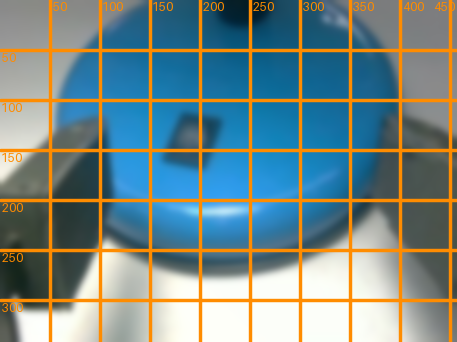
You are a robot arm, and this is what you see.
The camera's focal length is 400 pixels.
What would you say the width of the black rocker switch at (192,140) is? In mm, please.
14 mm

